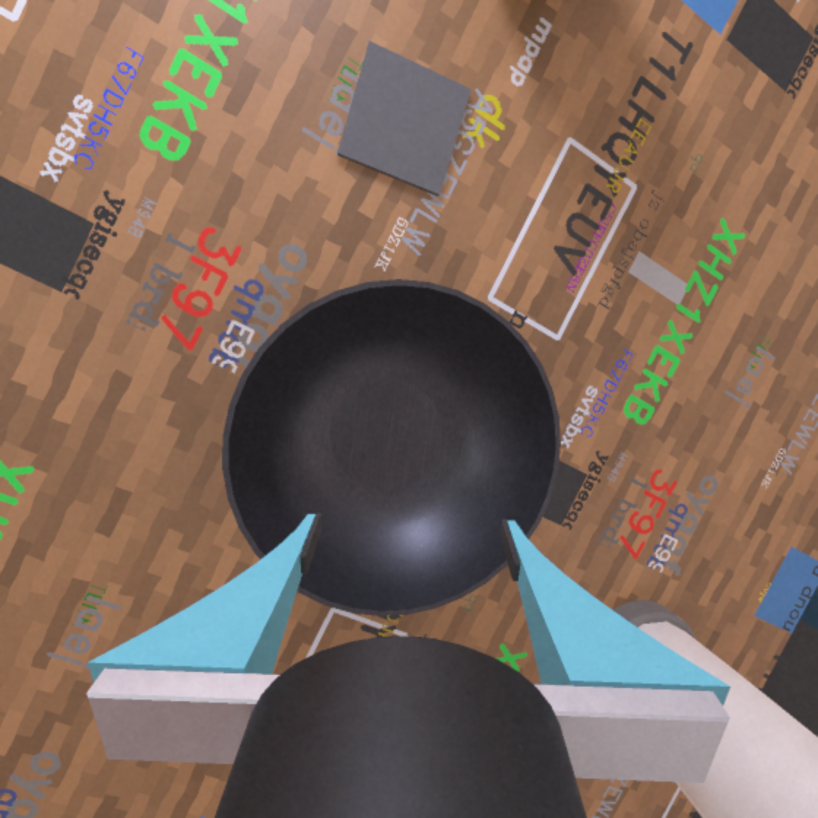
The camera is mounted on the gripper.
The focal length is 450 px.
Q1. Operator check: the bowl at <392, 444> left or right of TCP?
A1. Left.

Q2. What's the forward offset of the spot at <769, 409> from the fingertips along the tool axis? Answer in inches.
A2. Approx. 8.6 inches.

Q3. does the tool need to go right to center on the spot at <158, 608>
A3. No.

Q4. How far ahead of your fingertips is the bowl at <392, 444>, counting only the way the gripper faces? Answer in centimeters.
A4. Approx. 14.6 centimeters.

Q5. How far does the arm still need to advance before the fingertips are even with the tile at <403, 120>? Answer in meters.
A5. Approx. 0.193 meters.

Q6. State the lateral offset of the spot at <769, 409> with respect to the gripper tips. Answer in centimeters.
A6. Right: 28.4 centimeters.

